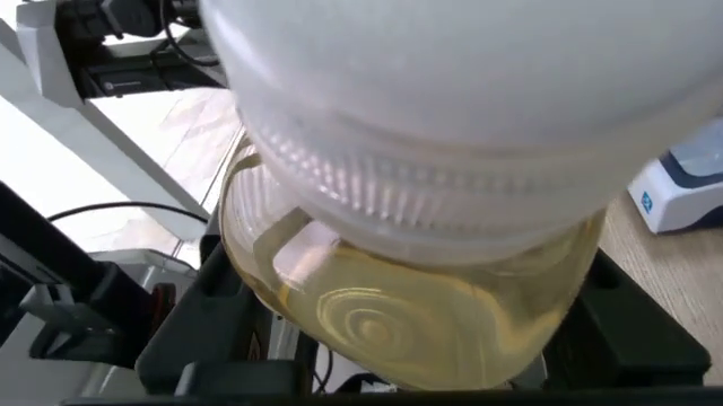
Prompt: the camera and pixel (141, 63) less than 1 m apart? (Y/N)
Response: Y

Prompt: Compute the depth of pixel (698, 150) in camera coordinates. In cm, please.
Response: 33.6 cm

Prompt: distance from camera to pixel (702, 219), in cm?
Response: 32.4 cm

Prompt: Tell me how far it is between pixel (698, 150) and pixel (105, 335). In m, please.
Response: 0.580 m

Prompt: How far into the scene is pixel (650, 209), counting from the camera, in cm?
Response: 35.1 cm

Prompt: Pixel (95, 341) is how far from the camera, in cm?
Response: 36.1 cm

